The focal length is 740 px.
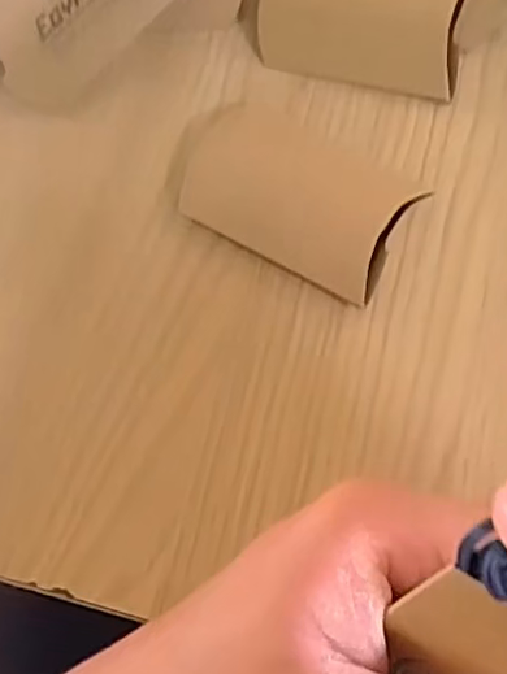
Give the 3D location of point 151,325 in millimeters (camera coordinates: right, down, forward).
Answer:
(-38, -4, 276)

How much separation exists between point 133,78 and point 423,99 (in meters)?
0.122

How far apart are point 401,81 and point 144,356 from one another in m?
0.159

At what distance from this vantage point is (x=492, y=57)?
324mm

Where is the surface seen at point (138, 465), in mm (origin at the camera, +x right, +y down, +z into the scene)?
(-40, 45, 254)

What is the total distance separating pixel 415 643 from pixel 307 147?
0.689ft

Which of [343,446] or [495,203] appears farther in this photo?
[495,203]

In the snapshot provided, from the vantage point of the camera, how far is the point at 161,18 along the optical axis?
0.313 m

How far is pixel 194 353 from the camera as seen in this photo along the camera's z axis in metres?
0.272

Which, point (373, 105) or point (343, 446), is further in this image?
point (373, 105)

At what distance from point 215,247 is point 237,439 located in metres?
0.076

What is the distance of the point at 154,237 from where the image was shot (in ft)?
0.940

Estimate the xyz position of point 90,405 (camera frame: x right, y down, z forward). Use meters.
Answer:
(-0.059, 0.025, 0.263)

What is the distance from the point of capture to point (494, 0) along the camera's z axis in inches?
12.61

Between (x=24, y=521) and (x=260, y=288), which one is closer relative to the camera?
(x=24, y=521)

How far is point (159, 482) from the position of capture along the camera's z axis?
0.251 metres

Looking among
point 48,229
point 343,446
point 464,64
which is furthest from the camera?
point 464,64

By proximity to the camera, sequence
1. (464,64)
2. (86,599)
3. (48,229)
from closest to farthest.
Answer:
(86,599) < (48,229) < (464,64)

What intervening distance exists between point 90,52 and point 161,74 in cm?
3.0

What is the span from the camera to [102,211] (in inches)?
11.50

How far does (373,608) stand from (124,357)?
152 mm

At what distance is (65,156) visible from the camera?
29.9 centimetres

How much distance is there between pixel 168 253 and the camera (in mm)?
284
